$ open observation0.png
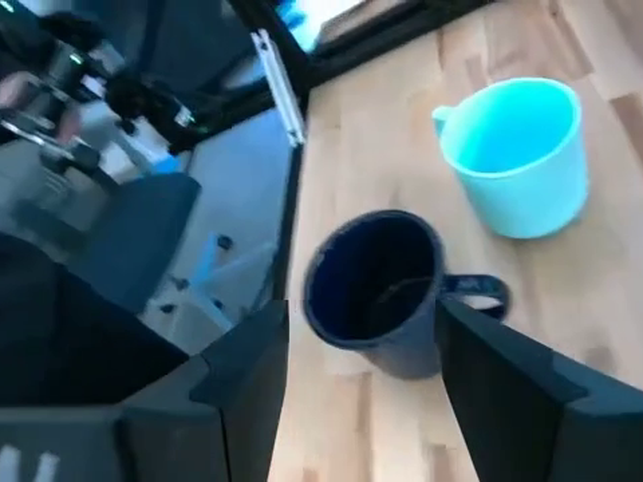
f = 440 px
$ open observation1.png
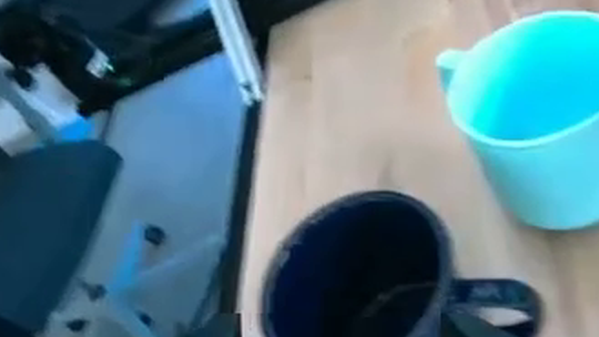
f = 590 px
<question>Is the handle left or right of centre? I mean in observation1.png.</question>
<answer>Right.</answer>
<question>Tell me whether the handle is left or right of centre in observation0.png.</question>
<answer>Right.</answer>
